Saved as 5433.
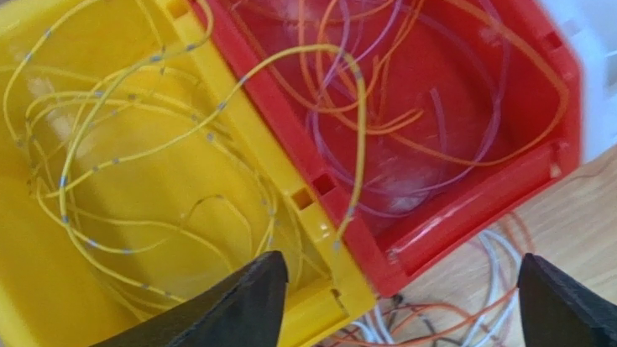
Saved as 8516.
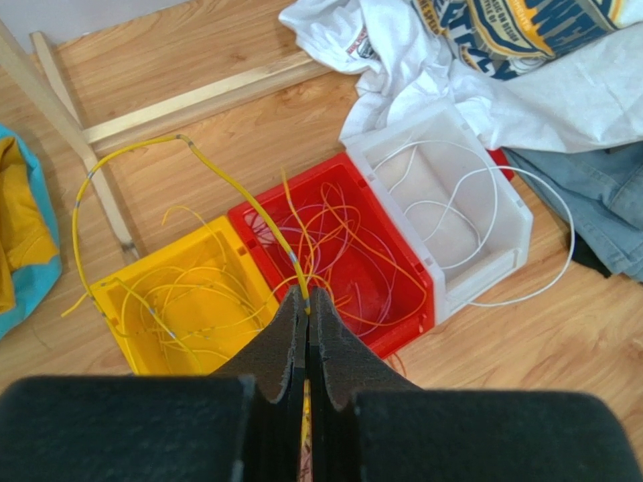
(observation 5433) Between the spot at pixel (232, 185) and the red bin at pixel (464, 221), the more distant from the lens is the spot at pixel (232, 185).
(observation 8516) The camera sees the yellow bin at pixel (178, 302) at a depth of 16 inches.
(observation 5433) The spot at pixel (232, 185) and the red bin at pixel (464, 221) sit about 5 inches from each other.
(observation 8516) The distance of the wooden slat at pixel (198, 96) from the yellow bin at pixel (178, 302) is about 8 inches.
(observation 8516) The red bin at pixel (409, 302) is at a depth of 16 inches.
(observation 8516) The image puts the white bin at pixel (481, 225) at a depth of 18 inches.
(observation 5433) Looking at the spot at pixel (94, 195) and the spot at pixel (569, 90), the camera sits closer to the spot at pixel (569, 90).
